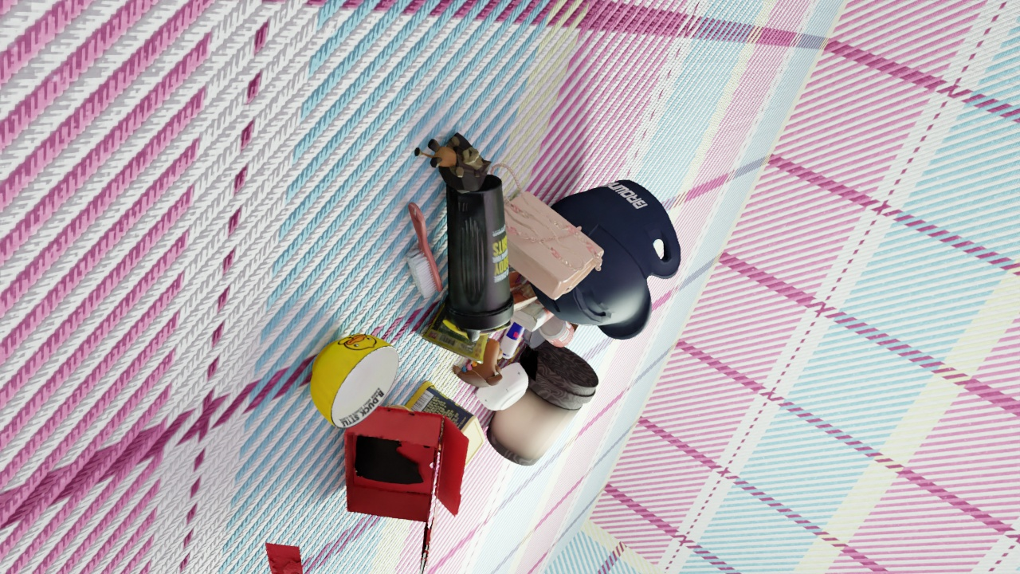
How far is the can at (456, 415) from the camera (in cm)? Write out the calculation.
Edge pixels: (416, 390), (479, 449)
Physical size across the view ≈ 14.3 cm
Size in pixels = √((479 - 416)² + (449 - 390)²) = 86 px
Focal length ≈ 730 px
Distance from the camera = focal length · physical size / size in pixels = 730 · 14.3 / 86 = 121.4 cm
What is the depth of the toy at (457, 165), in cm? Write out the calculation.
Edge pixels: (430, 139), (481, 187)
Physical size across the view ≈ 8.2 cm
Size in pixels = √((481 - 430)² + (187 - 139)²) = 70 px
Distance from the camera = focal length · physical size / size in pixels = 730 · 8.2 / 70 = 85.5 cm
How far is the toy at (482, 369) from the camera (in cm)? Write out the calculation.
Edge pixels: (456, 375), (499, 342)
Physical size across the view ≈ 9.6 cm
Size in pixels = √((499 - 456)² + (375 - 342)²) = 54 px
Distance from the camera = focal length · physical size / size in pixels = 730 · 9.6 / 54 = 129.8 cm
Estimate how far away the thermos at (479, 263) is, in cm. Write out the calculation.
Edge pixels: (485, 176), (500, 328)
Physical size across the view ≈ 20.2 cm
Size in pixels = √((500 - 485)² + (328 - 176)²) = 153 px
Distance from the camera = focal length · physical size / size in pixels = 730 · 20.2 / 153 = 96.4 cm
